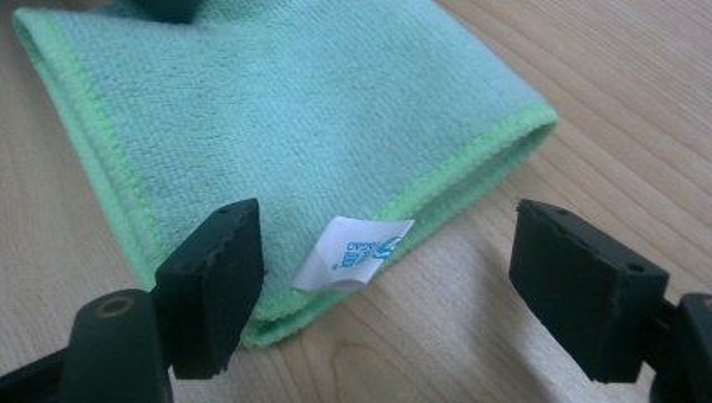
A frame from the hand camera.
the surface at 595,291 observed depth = 6.6 centimetres.
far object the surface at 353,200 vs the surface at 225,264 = The surface at 353,200.
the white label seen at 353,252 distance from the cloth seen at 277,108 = 4.8 centimetres.
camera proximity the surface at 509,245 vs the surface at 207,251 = The surface at 207,251.
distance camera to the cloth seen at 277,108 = 10.7 centimetres.
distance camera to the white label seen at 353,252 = 9.2 centimetres.
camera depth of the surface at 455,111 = 9.4 centimetres.
